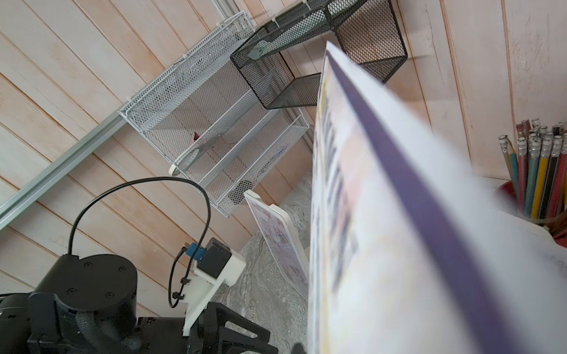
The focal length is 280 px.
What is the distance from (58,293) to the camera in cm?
22.9

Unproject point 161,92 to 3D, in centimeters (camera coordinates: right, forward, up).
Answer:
(-25.4, 63.2, 16.4)

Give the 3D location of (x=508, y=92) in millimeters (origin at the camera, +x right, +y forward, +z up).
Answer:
(335, 390, 117)

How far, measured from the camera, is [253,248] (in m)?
0.783

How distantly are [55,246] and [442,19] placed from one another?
843 mm

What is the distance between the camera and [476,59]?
1.313ft

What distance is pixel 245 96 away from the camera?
0.678 meters

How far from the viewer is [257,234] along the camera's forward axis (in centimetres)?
82.1

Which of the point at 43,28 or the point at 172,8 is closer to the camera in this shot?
the point at 43,28

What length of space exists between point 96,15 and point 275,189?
54.9 centimetres

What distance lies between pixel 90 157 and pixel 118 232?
0.169 m

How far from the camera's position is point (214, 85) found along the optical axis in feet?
2.316

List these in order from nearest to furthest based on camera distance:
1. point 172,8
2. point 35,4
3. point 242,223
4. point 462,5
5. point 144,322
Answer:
point 144,322
point 462,5
point 35,4
point 172,8
point 242,223

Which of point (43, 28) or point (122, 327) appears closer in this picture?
point (122, 327)

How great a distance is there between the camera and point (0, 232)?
0.596 m

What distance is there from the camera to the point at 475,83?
0.422 meters

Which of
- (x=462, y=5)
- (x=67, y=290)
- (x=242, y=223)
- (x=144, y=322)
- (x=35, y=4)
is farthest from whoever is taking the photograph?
(x=242, y=223)

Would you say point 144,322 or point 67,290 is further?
point 144,322

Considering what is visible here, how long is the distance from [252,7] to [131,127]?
39.4 cm

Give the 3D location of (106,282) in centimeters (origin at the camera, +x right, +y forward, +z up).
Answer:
(-14.6, 24.0, -8.3)

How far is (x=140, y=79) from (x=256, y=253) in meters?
0.478

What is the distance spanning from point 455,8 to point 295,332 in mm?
558

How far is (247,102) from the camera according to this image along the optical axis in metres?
0.694
